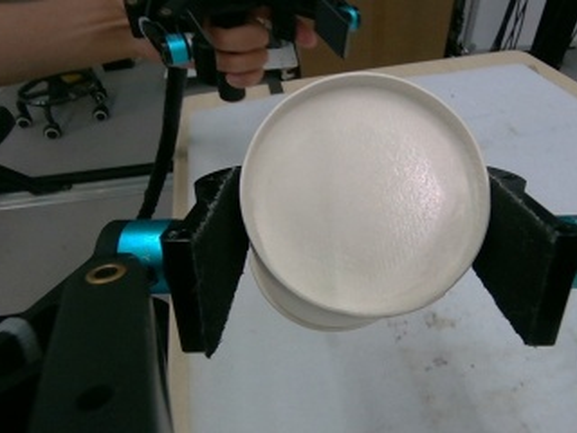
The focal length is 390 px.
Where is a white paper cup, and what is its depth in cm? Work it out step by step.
Location: (365, 181)
Edge pixels: (345, 74), (384, 316)
Size in the image = sqrt((384 - 345)**2 + (316 - 74)**2) = 245 px
Actual size ~ 5.9 cm
Distance = focal length * actual size / size in the image = 390 * 5.9 / 245 = 9.4 cm
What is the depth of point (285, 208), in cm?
9.4
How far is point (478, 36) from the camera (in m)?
1.93
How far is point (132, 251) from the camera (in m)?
0.08
